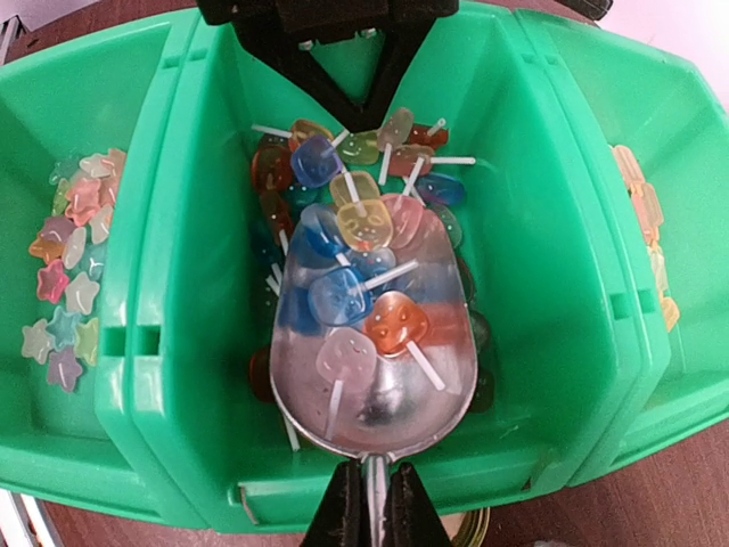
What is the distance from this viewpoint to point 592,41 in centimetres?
12.8

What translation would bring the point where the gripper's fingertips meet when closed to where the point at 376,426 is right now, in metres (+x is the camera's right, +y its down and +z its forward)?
(0.000, -0.014, 0.002)

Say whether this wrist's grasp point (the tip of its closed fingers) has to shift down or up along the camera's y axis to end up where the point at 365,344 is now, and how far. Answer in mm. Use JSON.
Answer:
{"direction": "up", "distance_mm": 34}

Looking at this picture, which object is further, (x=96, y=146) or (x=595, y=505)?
(x=595, y=505)

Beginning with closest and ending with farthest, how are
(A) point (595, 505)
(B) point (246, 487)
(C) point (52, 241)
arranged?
(B) point (246, 487) < (C) point (52, 241) < (A) point (595, 505)

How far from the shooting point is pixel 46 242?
14.8 cm

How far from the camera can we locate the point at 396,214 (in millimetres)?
134

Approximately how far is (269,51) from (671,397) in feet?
0.635

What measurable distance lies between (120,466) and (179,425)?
0.183 feet

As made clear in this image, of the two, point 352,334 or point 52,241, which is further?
point 52,241

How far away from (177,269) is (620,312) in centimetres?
10.9

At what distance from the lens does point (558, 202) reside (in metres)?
0.105

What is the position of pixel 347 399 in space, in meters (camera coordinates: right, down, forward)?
(-0.006, 0.034, 0.099)

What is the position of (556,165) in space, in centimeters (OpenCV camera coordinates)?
(5.5, -3.1, 10.3)

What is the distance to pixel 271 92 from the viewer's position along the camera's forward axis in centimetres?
14.8

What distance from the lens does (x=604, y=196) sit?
0.096 metres

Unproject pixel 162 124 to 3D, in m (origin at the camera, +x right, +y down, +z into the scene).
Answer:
(-0.058, -0.041, 0.093)

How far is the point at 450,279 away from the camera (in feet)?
0.399

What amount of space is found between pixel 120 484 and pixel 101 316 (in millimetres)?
66

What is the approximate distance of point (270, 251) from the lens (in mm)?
154

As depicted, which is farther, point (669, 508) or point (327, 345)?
point (669, 508)

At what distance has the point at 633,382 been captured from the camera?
8.1 cm

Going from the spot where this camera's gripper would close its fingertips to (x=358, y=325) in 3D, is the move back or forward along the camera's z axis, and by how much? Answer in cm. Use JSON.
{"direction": "forward", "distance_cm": 1.9}

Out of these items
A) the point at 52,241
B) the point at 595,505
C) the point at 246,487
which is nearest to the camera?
the point at 246,487

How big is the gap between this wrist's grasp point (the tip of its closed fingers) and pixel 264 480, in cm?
3.2

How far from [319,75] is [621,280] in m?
0.118
